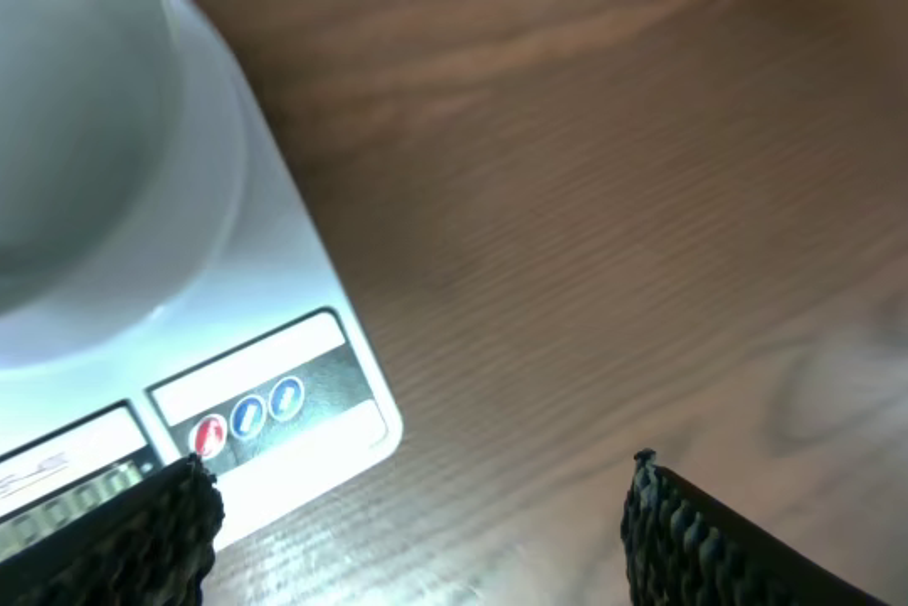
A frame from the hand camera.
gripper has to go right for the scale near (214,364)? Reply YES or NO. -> NO.
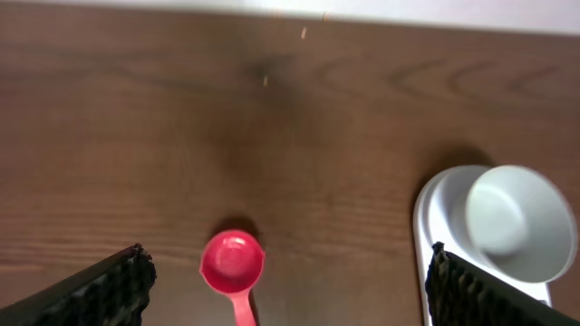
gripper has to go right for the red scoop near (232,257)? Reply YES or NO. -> NO.
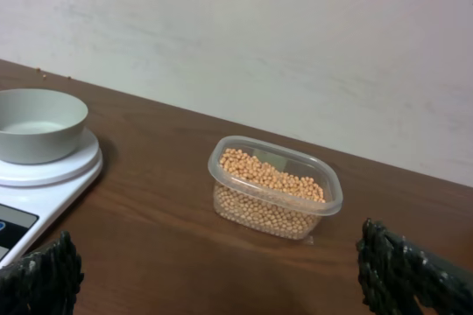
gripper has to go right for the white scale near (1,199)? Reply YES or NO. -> NO.
